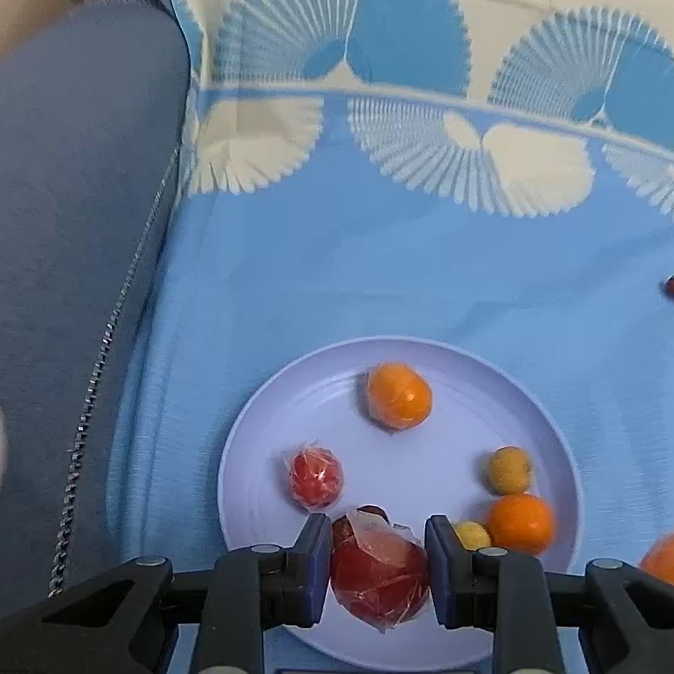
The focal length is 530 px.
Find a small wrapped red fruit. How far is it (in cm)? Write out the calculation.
Position in the image: (316, 478)
Edge pixels: (287, 479), (344, 476)
Apparent span = √((344 − 287)² + (479 − 476)²) = 57 px
True span ≈ 3.0 cm
Depth = focal length × true span / apparent span = 530 × 3.0 / 57 = 27.9 cm
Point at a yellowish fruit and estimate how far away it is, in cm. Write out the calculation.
Position in the image: (511, 470)
Edge pixels: (484, 470), (532, 470)
Apparent span = 532 − 484 = 48 px
True span ≈ 2.8 cm
Depth = focal length × true span / apparent span = 530 × 2.8 / 48 = 30.9 cm
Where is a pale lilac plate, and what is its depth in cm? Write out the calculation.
Position in the image: (254, 436)
Edge pixels: (228, 436), (572, 460)
Apparent span = √((572 − 228)² + (460 − 436)²) = 345 px
True span ≈ 19.8 cm
Depth = focal length × true span / apparent span = 530 × 19.8 / 345 = 30.4 cm
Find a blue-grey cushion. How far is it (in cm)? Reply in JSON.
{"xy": [42, 209], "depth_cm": 22.5}
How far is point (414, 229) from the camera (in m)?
0.432
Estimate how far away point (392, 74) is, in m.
0.474
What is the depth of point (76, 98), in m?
0.276
